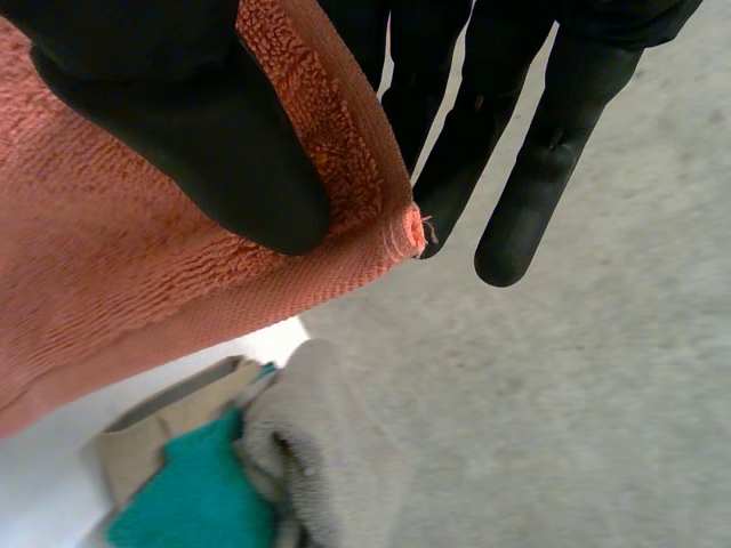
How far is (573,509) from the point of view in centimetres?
69.7

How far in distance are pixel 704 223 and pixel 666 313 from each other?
123 mm

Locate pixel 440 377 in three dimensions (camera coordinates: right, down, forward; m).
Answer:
(0.127, 0.173, 0.726)

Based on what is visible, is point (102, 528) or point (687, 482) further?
point (687, 482)

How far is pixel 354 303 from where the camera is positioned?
2.435 ft

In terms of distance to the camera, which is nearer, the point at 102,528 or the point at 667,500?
the point at 102,528

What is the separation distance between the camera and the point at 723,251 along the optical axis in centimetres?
54.1

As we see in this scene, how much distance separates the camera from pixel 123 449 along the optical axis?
329 mm

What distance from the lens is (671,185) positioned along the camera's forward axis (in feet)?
1.801

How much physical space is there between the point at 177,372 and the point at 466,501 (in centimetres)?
55.4

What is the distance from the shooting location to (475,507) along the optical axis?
29.93 inches

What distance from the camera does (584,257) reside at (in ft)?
2.004

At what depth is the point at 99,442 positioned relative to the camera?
13.03 inches

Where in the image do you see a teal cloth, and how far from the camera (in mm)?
[189, 492], 289 mm

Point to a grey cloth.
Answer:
(330,456)

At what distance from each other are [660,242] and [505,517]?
0.501 meters

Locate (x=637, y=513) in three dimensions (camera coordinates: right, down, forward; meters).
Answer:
(0.412, 0.362, 0.663)

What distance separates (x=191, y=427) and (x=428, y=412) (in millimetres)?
469
